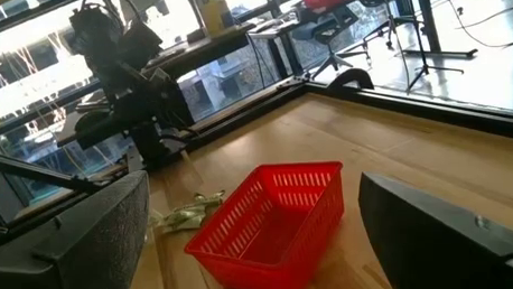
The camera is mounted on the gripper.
The vertical component of the red basket located at <259, 244>'s offset from the gripper axis, in the wrist image, is 20.5 cm down.
The distance between the lens and the red basket located at <259, 244> is 39.4 cm.
